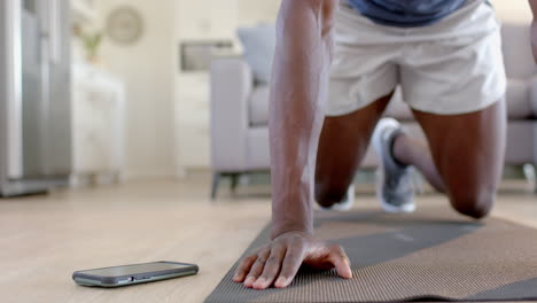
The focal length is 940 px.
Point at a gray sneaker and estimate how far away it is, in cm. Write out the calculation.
Location: (391, 170)
Opposite edges: (382, 118), (399, 212)
Apparent size = √((399 - 382)² + (212 - 118)²) = 96 px
Physical size ≈ 26.0 cm
Depth = focal length × physical size / apparent size = 940 × 26.0 / 96 = 254.6 cm
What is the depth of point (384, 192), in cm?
255.6
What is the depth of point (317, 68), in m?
1.598
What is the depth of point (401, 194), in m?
2.559
